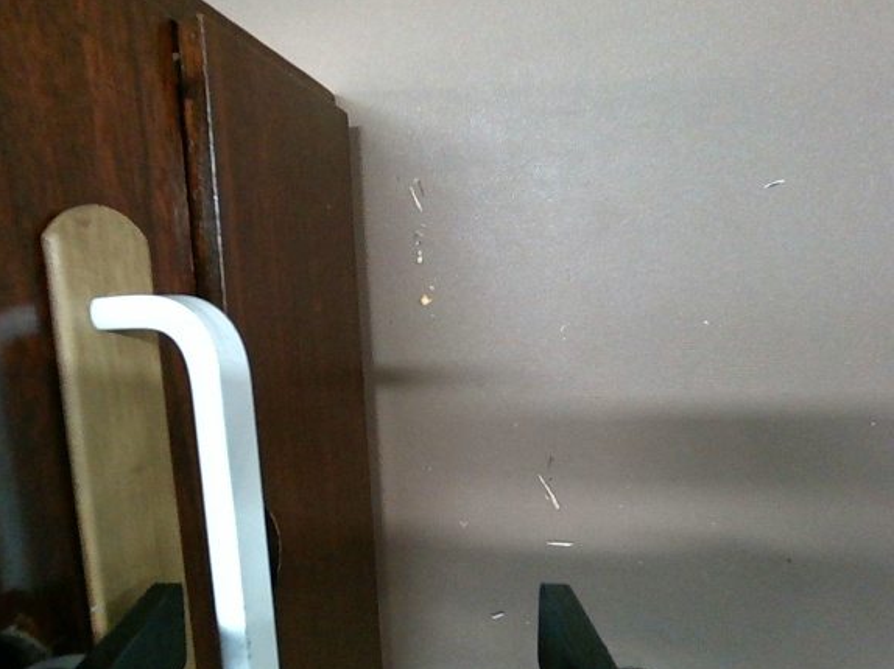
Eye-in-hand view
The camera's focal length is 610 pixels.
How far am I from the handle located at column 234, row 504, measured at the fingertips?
0.056 m

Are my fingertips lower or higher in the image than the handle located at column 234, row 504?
lower

